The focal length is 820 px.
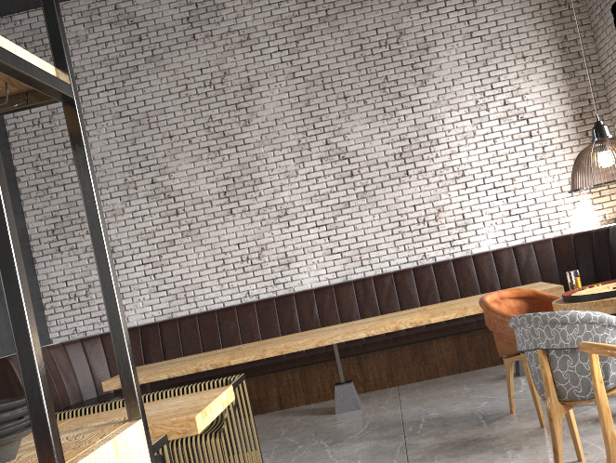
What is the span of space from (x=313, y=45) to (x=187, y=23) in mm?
1487

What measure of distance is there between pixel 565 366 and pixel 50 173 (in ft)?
24.0

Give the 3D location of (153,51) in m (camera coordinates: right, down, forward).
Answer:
(-1.78, -2.08, 9.66)

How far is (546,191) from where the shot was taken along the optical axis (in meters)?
9.22

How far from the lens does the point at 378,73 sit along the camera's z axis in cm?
942

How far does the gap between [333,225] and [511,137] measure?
2.25 m

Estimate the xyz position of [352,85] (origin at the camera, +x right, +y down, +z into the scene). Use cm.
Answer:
(51, -166, 944)

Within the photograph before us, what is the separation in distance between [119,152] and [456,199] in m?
3.92

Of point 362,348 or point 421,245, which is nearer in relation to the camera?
point 362,348

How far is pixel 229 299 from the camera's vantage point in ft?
31.2

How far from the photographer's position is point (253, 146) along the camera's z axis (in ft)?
31.3

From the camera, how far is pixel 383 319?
7.58m

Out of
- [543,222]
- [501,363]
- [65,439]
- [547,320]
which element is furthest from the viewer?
[543,222]

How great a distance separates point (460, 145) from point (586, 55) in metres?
1.74

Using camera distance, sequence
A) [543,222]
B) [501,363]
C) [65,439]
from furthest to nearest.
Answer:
1. [543,222]
2. [501,363]
3. [65,439]

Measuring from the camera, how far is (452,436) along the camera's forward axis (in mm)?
5675

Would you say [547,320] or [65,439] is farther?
[547,320]

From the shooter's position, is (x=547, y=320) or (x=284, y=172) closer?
(x=547, y=320)

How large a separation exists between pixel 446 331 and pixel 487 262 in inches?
39.2

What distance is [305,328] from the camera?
887cm

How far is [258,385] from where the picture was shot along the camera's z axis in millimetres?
8455

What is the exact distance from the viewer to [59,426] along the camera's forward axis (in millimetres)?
4833

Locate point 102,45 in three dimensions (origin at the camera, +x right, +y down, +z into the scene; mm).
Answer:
(-2380, -2160, 9716)
